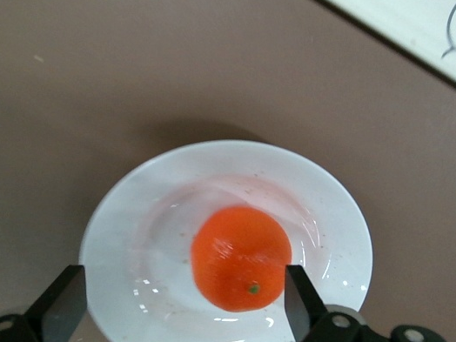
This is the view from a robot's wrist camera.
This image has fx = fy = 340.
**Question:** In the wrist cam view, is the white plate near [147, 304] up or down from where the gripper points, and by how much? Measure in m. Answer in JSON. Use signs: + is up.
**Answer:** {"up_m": -0.088}

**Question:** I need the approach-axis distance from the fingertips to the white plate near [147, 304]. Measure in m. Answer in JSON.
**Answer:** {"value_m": 0.121}

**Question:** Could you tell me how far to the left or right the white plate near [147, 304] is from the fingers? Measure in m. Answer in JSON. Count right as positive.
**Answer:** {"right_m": -0.042}

